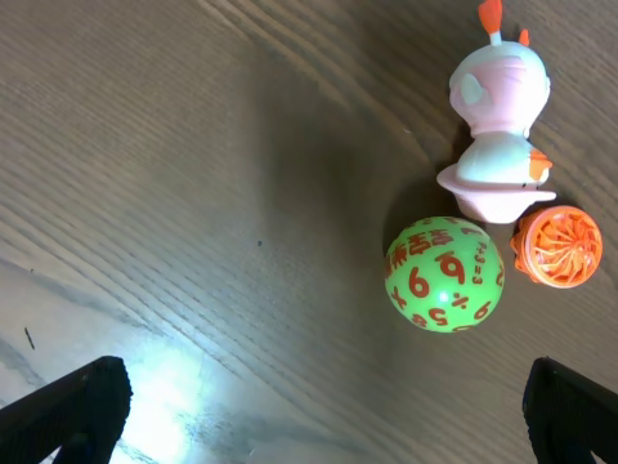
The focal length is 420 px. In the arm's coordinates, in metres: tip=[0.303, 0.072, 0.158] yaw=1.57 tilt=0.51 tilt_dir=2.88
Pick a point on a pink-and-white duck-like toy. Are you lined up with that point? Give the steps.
Pink-and-white duck-like toy: pixel (501, 84)
Going straight down, the gripper lands at: (278, 293)
Offset right in the picture ≈ 0.120 m
Offset up in the picture ≈ 0.123 m
Picture right, in the arm's axes = (cos(yaw), sin(yaw)) = (cos(1.57), sin(1.57)) = (0.001, 1.000)
Picture up, in the arm's axes = (-sin(yaw), cos(yaw)) = (-1.000, 0.001)
Move = offset right * picture right + offset up * picture up = 0.120 * (0.001, 1.000) + 0.123 * (-1.000, 0.001) = (-0.123, 0.120) m
New position = tip + move = (0.303, 0.072) + (-0.123, 0.120) = (0.180, 0.192) m
Distance to move = sqrt((-0.123)^2 + 0.120^2) = 0.172 m
Lined up (within 0.02 m)? 0.172 >= 0.02, so no
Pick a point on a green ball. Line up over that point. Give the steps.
Green ball: pixel (443, 262)
Going straight down, the gripper lands at: (278, 293)
Offset right in the picture ≈ 0.079 m
Offset up in the picture ≈ 0.023 m
Picture right, in the arm's axes = (cos(yaw), sin(yaw)) = (cos(1.57), sin(1.57)) = (0.001, 1.000)
Picture up, in the arm's axes = (-sin(yaw), cos(yaw)) = (-1.000, 0.001)
Move = offset right * picture right + offset up * picture up = 0.079 * (0.001, 1.000) + 0.023 * (-1.000, 0.001) = (-0.023, 0.079) m
New position = tip + move = (0.303, 0.072) + (-0.023, 0.079) = (0.280, 0.151) m
Distance to move = sqrt((-0.023)^2 + 0.079^2) = 0.082 m
Lined up already (within 0.02 m)? 0.082 >= 0.02, so no
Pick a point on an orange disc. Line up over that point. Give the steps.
Orange disc: pixel (558, 239)
Going straight down, the gripper lands at: (278, 293)
Offset right in the picture ≈ 0.173 m
Offset up in the picture ≈ 0.037 m
Picture right, in the arm's axes = (cos(yaw), sin(yaw)) = (cos(1.57), sin(1.57)) = (0.001, 1.000)
Picture up, in the arm's axes = (-sin(yaw), cos(yaw)) = (-1.000, 0.001)
Move = offset right * picture right + offset up * picture up = 0.173 * (0.001, 1.000) + 0.037 * (-1.000, 0.001) = (-0.037, 0.173) m
New position = tip + move = (0.303, 0.072) + (-0.037, 0.173) = (0.266, 0.245) m
Distance to move = sqrt((-0.037)^2 + 0.173^2) = 0.177 m
Lined up already (within 0.02 m)? 0.177 >= 0.02, so no
